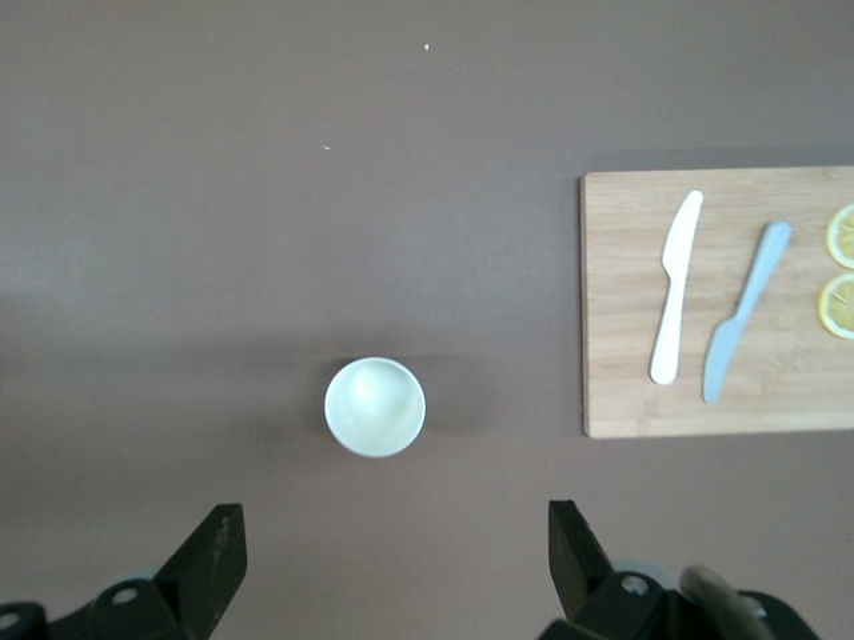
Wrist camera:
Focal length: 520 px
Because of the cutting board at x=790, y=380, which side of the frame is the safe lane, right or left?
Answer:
Left.
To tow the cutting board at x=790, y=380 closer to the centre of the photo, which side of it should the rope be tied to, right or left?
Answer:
Left.
